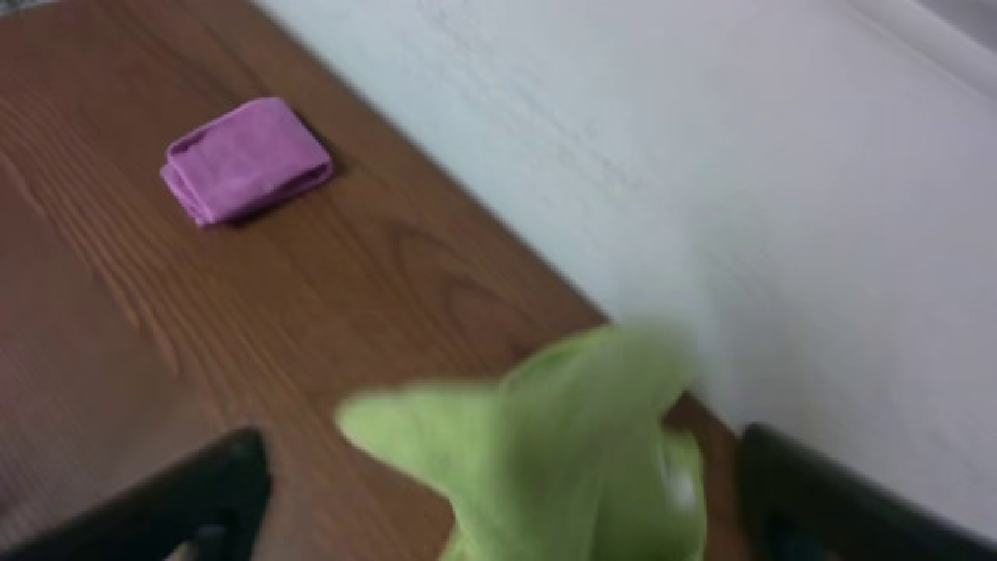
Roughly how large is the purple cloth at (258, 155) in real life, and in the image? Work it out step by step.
Real span ≈ 14.9 cm
Edge pixels: (178, 197), (307, 131)
Apparent span = sqrt((307 - 178)^2 + (197 - 131)^2) = 145 px
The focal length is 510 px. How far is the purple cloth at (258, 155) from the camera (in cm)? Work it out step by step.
Depth = focal length * real span / apparent span = 510 * 14.9 / 145 = 52.4 cm
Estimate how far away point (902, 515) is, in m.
0.06
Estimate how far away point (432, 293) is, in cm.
54.3
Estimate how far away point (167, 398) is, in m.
0.44
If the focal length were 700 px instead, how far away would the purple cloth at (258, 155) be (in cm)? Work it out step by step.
Depth = focal length * real span / apparent span = 700 * 14.9 / 145 = 71.9 cm
